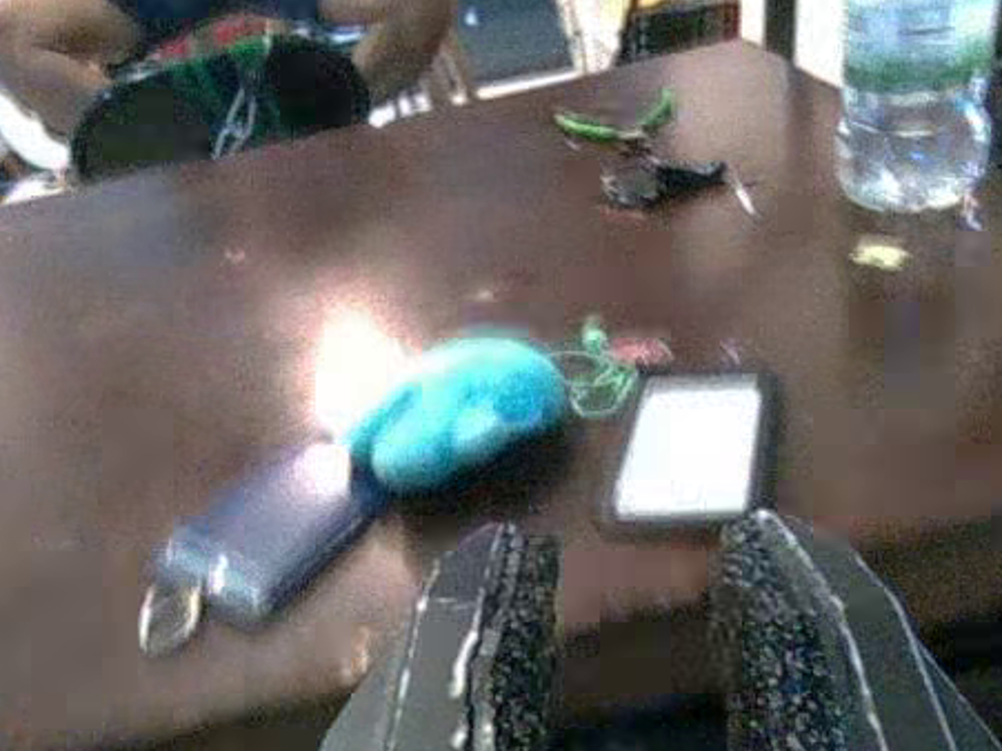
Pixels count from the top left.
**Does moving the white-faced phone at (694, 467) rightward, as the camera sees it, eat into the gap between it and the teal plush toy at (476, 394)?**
No.

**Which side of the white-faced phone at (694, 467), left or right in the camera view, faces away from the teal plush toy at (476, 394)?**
Right.

